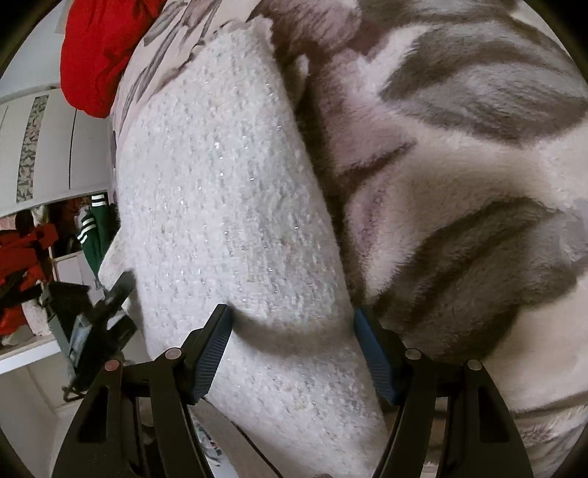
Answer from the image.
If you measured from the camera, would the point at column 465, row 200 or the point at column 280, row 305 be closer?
The point at column 465, row 200.
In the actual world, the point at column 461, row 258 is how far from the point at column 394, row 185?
Roughly 4.9 cm.
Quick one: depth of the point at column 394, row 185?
Roughly 10.0 cm.
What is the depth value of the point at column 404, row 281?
Roughly 10.9 cm.
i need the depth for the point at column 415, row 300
Roughly 10.7 cm.
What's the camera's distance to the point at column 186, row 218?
Roughly 14.2 cm.
